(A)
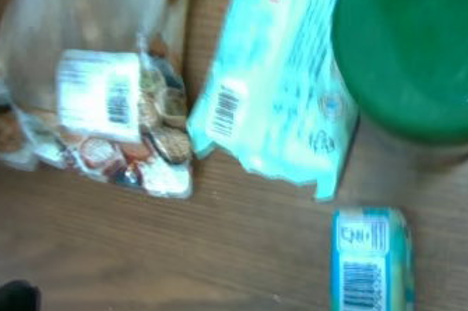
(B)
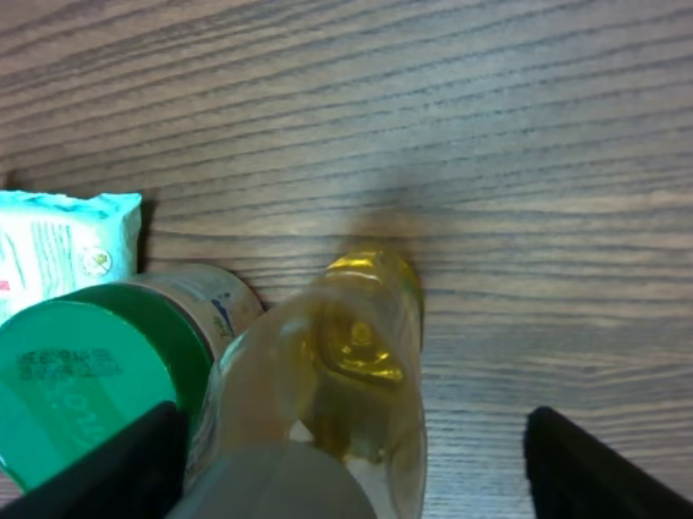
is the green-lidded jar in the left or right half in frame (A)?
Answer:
Right
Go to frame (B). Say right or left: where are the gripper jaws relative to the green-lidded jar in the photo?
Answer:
Right
